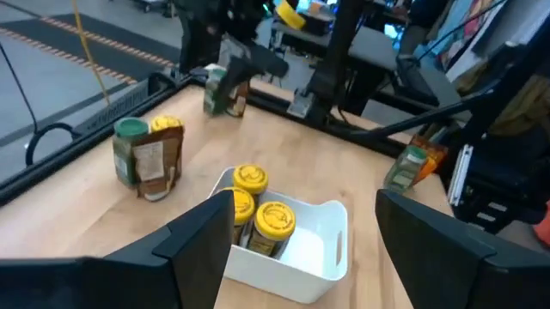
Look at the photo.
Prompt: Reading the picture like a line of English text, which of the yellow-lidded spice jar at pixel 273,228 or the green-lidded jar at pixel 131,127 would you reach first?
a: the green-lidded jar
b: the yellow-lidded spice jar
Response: a

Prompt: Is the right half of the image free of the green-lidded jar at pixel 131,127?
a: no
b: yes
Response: b

